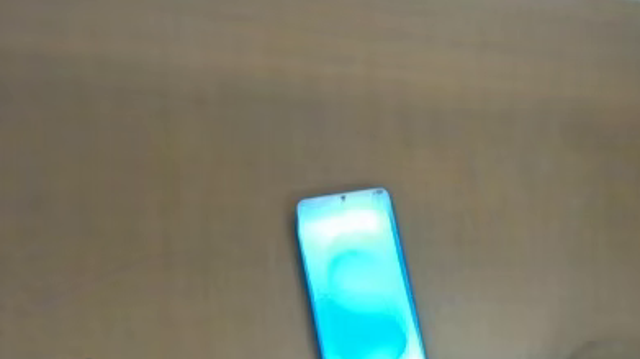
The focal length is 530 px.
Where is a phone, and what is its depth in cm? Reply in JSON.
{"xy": [362, 300], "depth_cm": 37.8}
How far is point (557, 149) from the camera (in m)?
0.468
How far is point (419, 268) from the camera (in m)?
0.406
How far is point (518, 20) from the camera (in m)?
0.489
